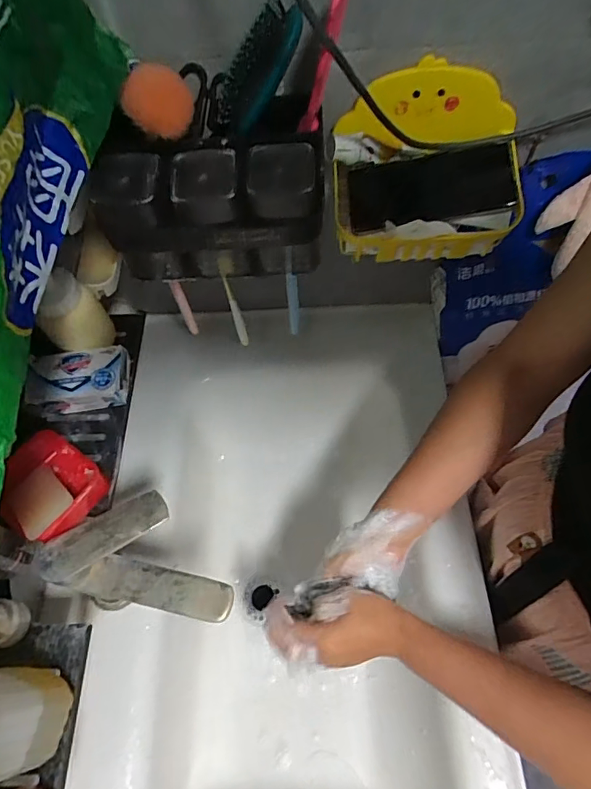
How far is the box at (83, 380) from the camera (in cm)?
51.8
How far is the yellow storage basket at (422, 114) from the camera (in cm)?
48.9
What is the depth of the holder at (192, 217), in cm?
48.4
